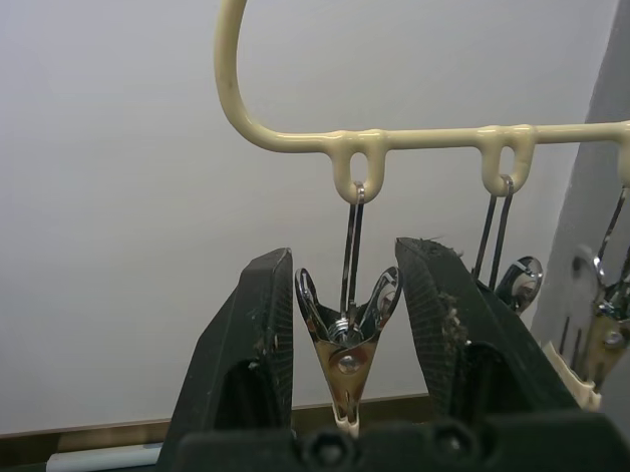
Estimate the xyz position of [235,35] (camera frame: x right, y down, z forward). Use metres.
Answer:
(-0.022, -0.055, 0.106)

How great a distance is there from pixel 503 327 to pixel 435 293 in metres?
0.013

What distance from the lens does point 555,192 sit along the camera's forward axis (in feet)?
2.435

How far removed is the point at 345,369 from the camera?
0.125m

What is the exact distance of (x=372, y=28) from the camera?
626mm

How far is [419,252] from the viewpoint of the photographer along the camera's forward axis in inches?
3.73

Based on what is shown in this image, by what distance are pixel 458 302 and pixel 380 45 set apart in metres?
0.652

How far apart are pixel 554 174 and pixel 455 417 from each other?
804mm

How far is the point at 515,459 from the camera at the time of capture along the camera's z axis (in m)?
0.049

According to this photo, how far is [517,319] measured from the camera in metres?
0.068

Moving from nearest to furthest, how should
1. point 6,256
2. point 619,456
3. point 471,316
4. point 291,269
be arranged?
point 619,456
point 471,316
point 291,269
point 6,256

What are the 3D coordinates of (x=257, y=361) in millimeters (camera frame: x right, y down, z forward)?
(-10, 21, 66)

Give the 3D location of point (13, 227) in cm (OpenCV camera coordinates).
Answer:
(-53.8, -1.4, 69.4)

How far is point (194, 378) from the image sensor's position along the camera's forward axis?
0.066 metres

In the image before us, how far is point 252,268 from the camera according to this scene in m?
0.089

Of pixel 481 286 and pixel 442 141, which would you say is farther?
pixel 442 141

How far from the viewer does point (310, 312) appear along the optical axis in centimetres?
11.9

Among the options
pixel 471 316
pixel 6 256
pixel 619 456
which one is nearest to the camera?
pixel 619 456

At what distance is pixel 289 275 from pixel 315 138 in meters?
0.049

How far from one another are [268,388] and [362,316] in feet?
0.181

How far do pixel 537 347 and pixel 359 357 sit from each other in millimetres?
65

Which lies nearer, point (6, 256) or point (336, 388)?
point (336, 388)

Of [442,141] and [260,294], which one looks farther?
[442,141]
